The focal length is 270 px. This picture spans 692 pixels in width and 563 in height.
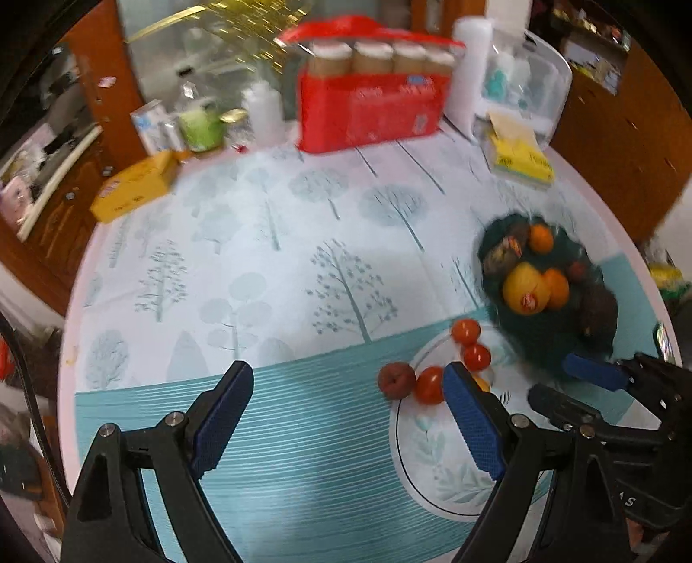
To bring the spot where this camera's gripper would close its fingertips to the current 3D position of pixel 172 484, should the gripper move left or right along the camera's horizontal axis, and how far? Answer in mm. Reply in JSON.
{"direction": "left", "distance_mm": 44}

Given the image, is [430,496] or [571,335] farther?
[571,335]

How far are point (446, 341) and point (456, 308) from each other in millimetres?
40

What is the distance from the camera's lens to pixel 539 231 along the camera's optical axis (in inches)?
10.73

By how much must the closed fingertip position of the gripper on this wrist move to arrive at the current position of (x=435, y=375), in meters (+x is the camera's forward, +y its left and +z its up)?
(0.075, -0.076, -0.034)

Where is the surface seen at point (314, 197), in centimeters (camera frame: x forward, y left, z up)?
(34.7, 4.1, 13.1)

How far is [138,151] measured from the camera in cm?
39.1

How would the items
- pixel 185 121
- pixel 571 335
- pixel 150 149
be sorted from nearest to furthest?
pixel 571 335, pixel 185 121, pixel 150 149

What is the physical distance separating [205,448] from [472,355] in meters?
0.222

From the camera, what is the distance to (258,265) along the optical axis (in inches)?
11.46

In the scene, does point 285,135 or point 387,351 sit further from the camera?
point 285,135

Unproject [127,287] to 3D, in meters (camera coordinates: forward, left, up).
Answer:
(0.278, 0.301, 0.008)

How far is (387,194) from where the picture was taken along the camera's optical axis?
1.151 feet

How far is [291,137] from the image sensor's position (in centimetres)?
44.2

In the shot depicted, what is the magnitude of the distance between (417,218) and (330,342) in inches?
7.73

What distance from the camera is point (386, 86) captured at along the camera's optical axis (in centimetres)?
31.0

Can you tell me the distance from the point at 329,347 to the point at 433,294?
0.123m

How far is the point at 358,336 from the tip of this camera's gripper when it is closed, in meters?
0.120

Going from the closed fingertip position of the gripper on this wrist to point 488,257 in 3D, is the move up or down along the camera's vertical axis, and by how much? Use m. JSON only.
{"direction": "up", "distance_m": 0.070}

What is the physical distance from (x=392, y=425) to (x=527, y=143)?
20.07 inches

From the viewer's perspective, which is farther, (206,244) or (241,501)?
(206,244)

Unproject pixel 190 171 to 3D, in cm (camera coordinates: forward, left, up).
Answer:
(40.4, 29.1, 23.0)

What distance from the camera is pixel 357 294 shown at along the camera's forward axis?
27.2cm

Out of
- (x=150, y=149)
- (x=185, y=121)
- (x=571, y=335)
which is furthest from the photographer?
(x=150, y=149)

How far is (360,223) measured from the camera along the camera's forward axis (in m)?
0.322

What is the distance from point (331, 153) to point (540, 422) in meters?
0.481

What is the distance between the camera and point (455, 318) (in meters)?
0.258
